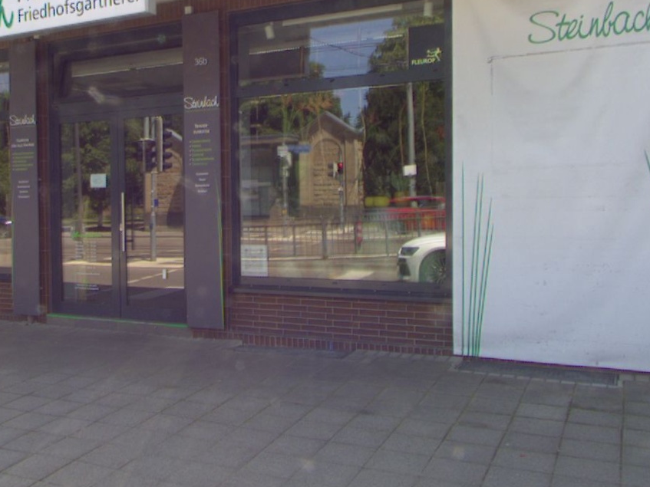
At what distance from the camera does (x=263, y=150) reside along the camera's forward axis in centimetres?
812

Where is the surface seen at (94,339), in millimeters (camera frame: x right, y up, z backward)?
(-2345, -948, -7435)

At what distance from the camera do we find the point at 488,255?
656 cm

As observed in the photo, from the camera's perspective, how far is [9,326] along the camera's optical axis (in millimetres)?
8059

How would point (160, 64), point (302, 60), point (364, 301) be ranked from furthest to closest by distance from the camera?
1. point (160, 64)
2. point (302, 60)
3. point (364, 301)

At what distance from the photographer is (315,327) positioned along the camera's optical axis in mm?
7099

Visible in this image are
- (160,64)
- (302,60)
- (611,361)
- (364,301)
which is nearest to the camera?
(611,361)

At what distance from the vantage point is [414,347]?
6.78 meters

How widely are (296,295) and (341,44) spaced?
2.89m

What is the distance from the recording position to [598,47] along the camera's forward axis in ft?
20.3

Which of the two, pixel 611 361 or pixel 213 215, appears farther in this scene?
pixel 213 215

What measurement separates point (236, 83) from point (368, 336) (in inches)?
104

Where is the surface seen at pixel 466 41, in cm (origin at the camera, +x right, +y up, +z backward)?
(112, 161, -651)

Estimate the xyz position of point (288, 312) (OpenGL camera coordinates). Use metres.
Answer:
(-0.37, -0.62, -7.17)

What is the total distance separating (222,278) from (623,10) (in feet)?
12.8

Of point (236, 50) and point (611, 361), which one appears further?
point (236, 50)

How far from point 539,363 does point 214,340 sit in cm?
290

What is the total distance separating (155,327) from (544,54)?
14.1ft

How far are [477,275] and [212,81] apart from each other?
2.94m

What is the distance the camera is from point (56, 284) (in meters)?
8.14

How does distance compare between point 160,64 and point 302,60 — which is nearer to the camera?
point 302,60

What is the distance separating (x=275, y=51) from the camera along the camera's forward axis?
864cm

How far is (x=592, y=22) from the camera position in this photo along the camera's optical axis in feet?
20.3
